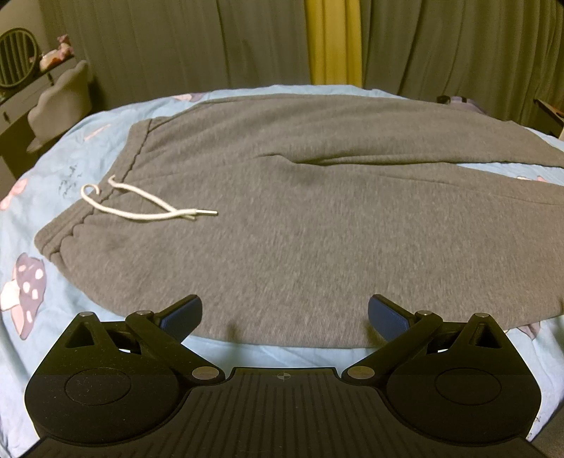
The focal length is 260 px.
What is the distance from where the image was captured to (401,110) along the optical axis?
0.411 m

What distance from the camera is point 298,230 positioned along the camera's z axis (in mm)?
238

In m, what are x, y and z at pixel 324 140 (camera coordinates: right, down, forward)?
(0.046, -0.114, 0.304)

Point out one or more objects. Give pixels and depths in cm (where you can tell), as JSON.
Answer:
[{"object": "light blue bed sheet", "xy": [88, 141], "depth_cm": 41.3}, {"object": "grey chair", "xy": [60, 101]}, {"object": "white drawstring", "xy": [141, 216], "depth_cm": 26.1}]

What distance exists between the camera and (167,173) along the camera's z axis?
0.995 ft

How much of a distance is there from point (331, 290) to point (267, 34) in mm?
1156

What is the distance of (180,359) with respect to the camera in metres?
0.066

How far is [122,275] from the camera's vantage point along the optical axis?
8.22 inches

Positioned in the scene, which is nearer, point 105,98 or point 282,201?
point 282,201

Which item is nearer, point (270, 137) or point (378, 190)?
point (378, 190)

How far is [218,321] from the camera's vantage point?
0.184 m

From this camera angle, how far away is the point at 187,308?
0.115m

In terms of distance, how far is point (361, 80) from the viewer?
975 mm

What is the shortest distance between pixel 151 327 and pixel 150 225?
0.681ft

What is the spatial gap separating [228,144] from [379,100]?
29.5 cm

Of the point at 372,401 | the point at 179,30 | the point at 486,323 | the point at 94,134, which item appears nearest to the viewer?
the point at 372,401

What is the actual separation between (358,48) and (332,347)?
113.1cm

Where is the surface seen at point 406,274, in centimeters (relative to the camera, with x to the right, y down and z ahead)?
(10.2, 3.4, 20.5)
